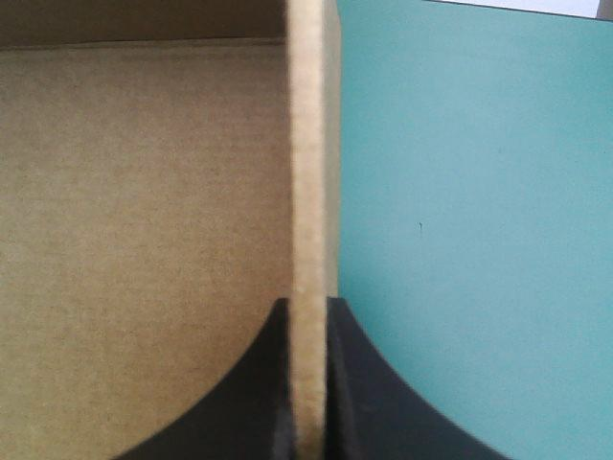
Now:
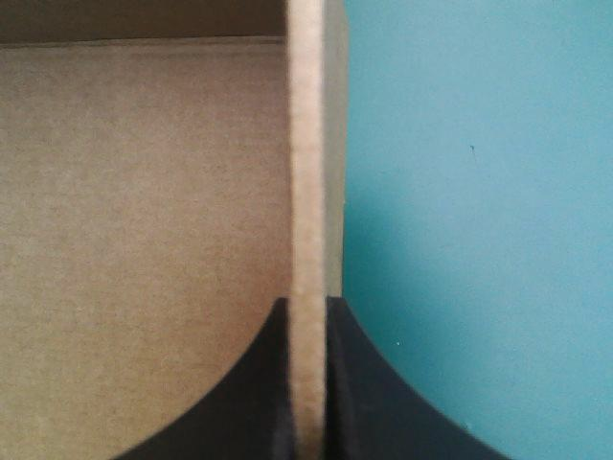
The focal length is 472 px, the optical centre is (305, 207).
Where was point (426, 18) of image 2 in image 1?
[391, 115]
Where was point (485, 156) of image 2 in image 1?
[425, 230]
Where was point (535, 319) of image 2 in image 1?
[453, 372]
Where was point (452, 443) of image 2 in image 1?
on the gripper
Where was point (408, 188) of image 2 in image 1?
[361, 249]
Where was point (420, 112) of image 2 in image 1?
[378, 188]
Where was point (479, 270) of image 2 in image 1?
[411, 325]
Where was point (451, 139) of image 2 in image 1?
[400, 213]
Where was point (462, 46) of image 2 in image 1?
[416, 141]
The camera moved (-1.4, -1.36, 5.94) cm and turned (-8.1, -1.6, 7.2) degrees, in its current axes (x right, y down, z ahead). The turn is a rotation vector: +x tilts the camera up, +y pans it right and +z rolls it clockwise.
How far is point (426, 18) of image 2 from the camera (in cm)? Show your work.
Same point in image 1: (391, 115)
Lens distortion: small
Without the rotation = (391, 115) rotated by (8.1, 1.6, -7.2) degrees = (391, 31)
Parallax in x = 391 − 426 = -35 px
Pixels from centre = 391 − 305 = 86 px
Depth = (focal length × move right − pixels from centre × move ahead) / parallax = (472 × (-1.4) − 86 × 5.94) / (-35) = (-660.8 − 510.84) / (-35) = -1171.64 / (-35) = 33.5 cm
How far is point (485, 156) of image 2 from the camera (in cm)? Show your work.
Same point in image 1: (425, 230)
Lens distortion: small
Without the rotation = (425, 230) rotated by (8.1, 1.6, -7.2) degrees = (438, 147)
Parallax in x = 438 − 485 = -47 px
Pixels from centre = 438 − 305 = 133 px
Depth = (focal length × move right − pixels from centre × move ahead) / parallax = (472 × (-1.4) − 133 × 5.94) / (-47) = (-660.8 − 790.02) / (-47) = -1450.82 / (-47) = 30.9 cm
